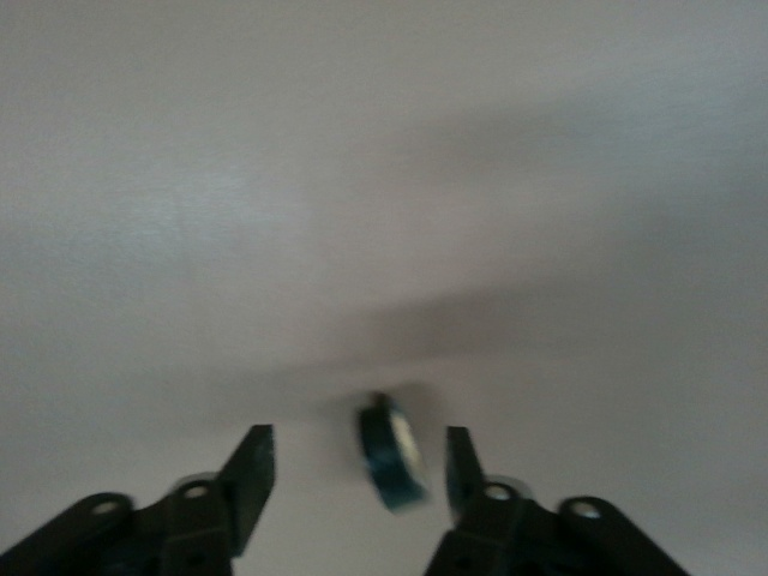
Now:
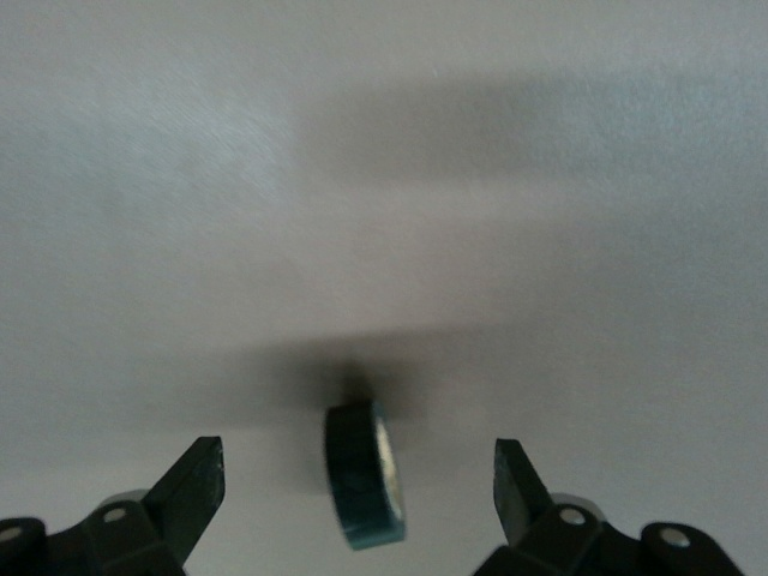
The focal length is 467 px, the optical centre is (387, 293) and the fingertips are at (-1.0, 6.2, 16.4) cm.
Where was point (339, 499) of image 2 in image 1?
[375, 477]
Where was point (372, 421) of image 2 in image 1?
[394, 415]
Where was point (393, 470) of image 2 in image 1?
[418, 455]
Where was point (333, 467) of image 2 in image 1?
[368, 452]
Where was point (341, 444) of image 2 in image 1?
[371, 434]
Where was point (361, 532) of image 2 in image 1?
[395, 500]
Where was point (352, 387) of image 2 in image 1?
[378, 387]
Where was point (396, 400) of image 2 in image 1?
[414, 398]
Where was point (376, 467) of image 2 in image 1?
[399, 447]
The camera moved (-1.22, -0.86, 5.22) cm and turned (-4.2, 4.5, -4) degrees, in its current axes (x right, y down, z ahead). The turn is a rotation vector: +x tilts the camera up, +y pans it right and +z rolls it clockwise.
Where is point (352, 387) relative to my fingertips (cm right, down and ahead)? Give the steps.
Same point in image 1: (378, 387)
Lens distortion: small
Corrected for the turn = (378, 387) rotated by (4.2, -4.5, 4) degrees = (336, 350)
Disparity in y = 350 - 387 = -37 px
Pixels from centre = 350 - 293 = 57 px
Depth = (focal length · move down - pixels from centre · move ahead) / disparity = (467 · (-0.86) - 57 · 5.22) / (-37) = (-401.62 - 297.54) / (-37) = -699.16 / (-37) = 18.9 cm
Right of the camera = (x - centre x) · depth / focal length = (352 - 387) · 18.9 / 467 = -1.4 cm
Down from the camera = (y - centre y) · depth / focal length = (387 - 293) · 18.9 / 467 = 3.8 cm
From the fingertips = (right, down, depth) - fingertips = (-1.4, 3.8, 18.9) - (-1.0, 6.2, 16.4) = (-0.4, -2.4, 2.5) cm
Between the fingers? no
